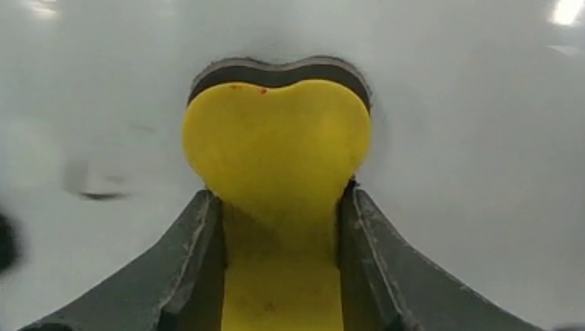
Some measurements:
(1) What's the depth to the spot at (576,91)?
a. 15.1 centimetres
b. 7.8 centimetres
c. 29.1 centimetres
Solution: a.
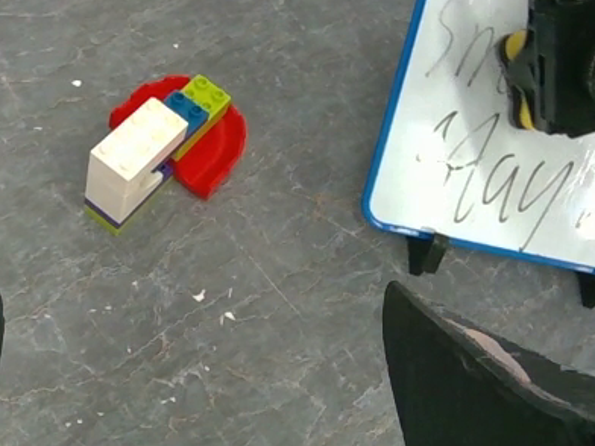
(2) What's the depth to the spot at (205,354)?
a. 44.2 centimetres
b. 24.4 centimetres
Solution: a.
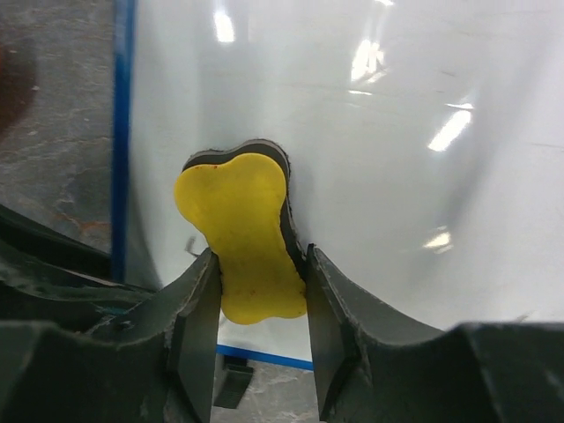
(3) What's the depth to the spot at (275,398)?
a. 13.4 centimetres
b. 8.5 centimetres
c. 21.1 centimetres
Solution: c.
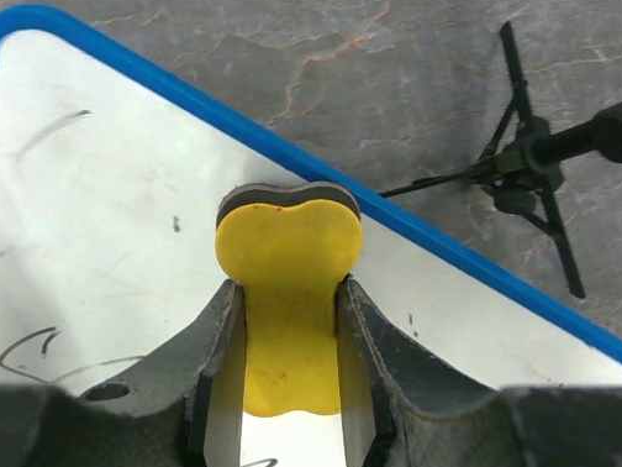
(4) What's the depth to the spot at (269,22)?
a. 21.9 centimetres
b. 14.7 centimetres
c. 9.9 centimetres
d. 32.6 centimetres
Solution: d.
